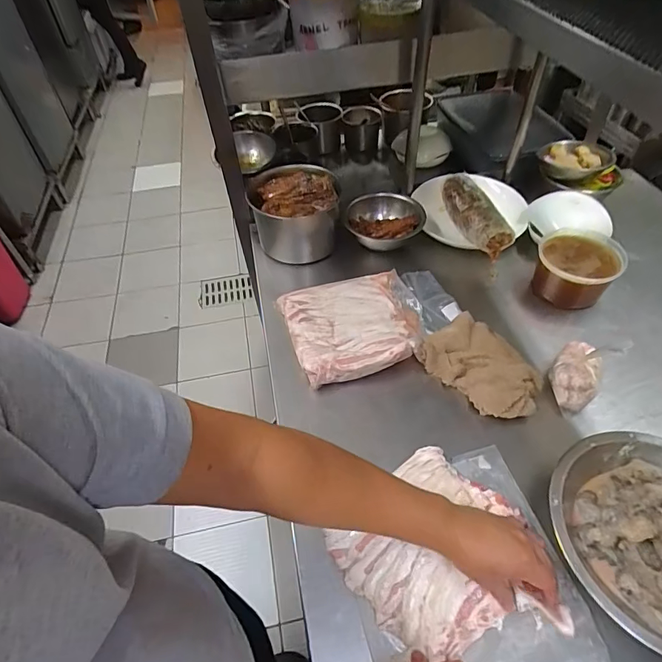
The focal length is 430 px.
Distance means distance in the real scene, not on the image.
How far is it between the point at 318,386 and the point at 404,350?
15.2cm

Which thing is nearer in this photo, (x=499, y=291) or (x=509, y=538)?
(x=509, y=538)

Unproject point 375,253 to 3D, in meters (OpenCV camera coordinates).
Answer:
(0.101, -0.175, 0.960)

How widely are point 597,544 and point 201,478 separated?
19.09 inches

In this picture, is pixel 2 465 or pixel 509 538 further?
pixel 509 538

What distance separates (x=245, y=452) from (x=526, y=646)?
0.40 meters

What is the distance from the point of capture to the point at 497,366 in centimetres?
68.2

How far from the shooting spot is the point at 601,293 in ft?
2.65

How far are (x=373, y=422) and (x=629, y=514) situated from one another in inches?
13.51

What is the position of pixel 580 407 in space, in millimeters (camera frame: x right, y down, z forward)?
(389, 119, 662)

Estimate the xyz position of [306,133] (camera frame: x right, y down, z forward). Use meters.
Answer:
(-0.073, -0.578, 1.246)

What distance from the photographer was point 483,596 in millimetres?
501

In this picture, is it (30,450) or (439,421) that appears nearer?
(30,450)

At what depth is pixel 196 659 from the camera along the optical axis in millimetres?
291

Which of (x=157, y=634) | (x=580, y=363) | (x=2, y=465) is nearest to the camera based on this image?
(x=2, y=465)

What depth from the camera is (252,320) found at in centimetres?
207.2

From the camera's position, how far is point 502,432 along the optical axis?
64.9cm

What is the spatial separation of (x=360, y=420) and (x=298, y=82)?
62.6 centimetres

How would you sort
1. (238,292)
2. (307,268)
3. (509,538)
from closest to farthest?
(509,538), (307,268), (238,292)

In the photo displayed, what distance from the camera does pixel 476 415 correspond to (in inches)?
26.35

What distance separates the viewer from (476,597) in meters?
0.50

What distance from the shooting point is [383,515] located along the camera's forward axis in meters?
0.42

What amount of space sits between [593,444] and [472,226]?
485 millimetres
